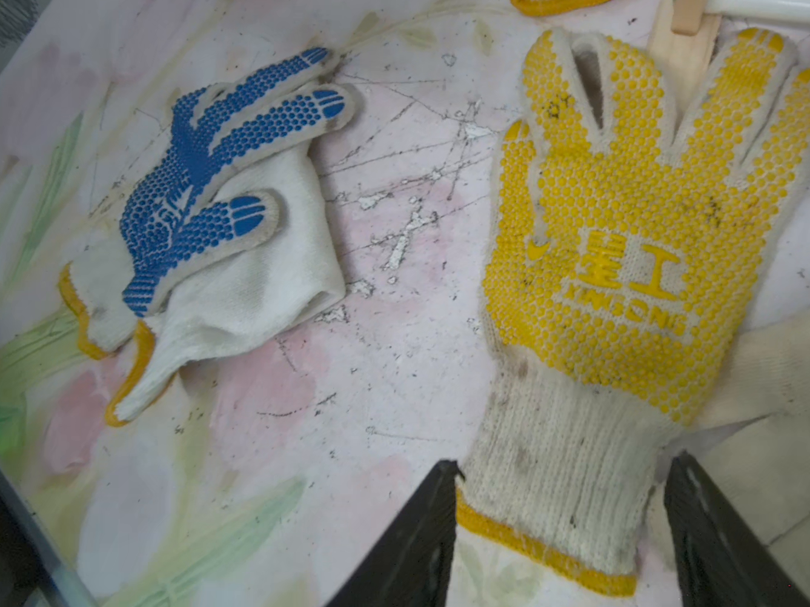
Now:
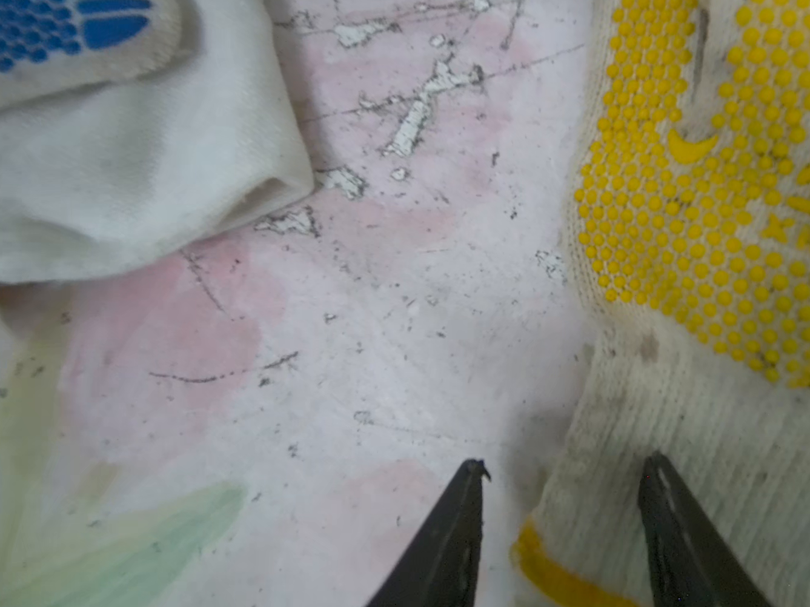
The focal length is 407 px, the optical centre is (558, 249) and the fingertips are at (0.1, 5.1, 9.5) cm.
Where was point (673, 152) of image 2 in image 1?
[529, 253]
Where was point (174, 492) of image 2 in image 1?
[267, 484]
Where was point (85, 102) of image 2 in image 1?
[233, 261]
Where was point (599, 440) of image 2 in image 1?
[494, 429]
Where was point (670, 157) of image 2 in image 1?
[526, 256]
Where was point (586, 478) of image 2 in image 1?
[487, 453]
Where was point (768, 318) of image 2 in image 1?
[564, 343]
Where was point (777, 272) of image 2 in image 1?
[567, 316]
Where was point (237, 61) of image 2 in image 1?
[305, 229]
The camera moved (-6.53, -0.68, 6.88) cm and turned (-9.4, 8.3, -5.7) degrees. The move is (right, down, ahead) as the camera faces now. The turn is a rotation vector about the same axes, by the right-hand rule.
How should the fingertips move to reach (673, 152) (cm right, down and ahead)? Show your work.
In image 1: (529, 253)
Lens distortion: small
Corrected for the turn = (529, 253) rotated by (9.4, -8.3, 5.7) degrees = (471, 179)
Shift in x = 471 − 673 = -202 px
Pixels from centre = 471 − 558 = -87 px
Depth = (focal length × move right − pixels from centre × move ahead) ÷ shift = (407 × (-6.53) − (-87) × 6.88) ÷ (-202) = (-2657.71 − (-598.56)) ÷ (-202) = -2059.15 ÷ (-202) = 10.2 cm
Right of the camera = (x − centre x) × depth ÷ focal length = (673 − 558) × 10.2 ÷ 407 = 2.9 cm
Down from the camera = (y − centre y) × depth ÷ focal length = (152 − 249) × 10.2 ÷ 407 = -2.4 cm
From the fingertips = (right, down, depth) − fingertips = (2.9, -2.4, 10.2) − (0.1, 5.1, 9.5) = (2.8, -7.5, 0.7) cm
If I closed now, would that point be between the fingertips? no
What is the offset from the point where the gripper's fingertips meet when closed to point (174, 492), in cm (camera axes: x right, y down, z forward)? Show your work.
In image 1: (267, 484)
Lens distortion: small
Corrected for the turn = (267, 484) rotated by (9.4, -8.3, 5.7) degrees = (174, 391)
Shift in y = 391 − 492 = -101 px
Pixels from centre = 391 − 249 = 142 px
Depth = (focal length × move down − pixels from centre × move ahead) ÷ shift = (407 × (-0.68) − 142 × 6.88) ÷ (-101) = (-276.76 − 976.96) ÷ (-101) = -1253.72 ÷ (-101) = 12.4 cm
Right of the camera ≈ -11.8 cm
Down from the camera ≈ 6.9 cm
From the fingertips = (right, down, depth) − fingertips = (-11.8, 6.9, 12.4) − (0.1, 5.1, 9.5) = (-11.9, 1.8, 2.9) cm
If I closed now, would that point be between the fingertips? no
